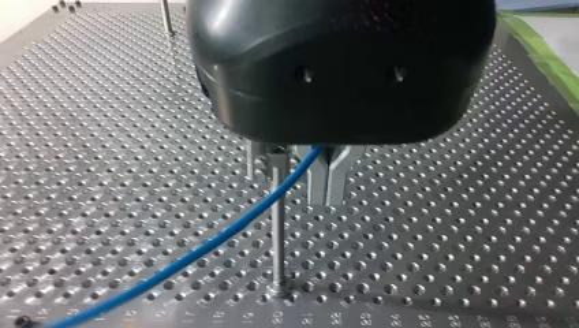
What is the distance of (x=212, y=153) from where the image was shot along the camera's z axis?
427 millimetres

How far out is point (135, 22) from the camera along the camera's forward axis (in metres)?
0.71

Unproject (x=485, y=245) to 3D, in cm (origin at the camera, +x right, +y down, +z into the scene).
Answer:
(15.3, 5.5, 33.4)

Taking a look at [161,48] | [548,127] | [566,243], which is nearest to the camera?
[566,243]

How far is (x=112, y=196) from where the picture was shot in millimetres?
375

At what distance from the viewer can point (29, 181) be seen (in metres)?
0.39

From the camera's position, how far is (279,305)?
290 mm

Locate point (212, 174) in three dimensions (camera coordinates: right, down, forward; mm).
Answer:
(-80, -3, 403)

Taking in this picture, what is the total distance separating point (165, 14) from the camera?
65.0 cm

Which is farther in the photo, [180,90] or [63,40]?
[63,40]

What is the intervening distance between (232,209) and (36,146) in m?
0.23

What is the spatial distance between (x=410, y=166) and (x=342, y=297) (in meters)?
0.17

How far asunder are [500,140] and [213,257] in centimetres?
32.8

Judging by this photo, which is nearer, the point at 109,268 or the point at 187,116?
the point at 109,268

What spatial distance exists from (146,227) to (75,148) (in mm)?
152

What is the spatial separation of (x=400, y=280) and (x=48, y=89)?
48.6 cm

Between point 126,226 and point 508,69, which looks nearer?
point 126,226

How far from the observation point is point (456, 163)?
0.42m

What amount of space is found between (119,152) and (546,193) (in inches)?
16.33

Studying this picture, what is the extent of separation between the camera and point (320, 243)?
33.3 centimetres

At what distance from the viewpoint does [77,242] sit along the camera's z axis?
0.33 meters

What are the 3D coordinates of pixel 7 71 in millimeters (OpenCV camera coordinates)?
(-391, -143, 565)

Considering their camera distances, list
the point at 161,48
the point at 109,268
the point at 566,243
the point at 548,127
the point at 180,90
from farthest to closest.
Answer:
the point at 161,48, the point at 180,90, the point at 548,127, the point at 566,243, the point at 109,268
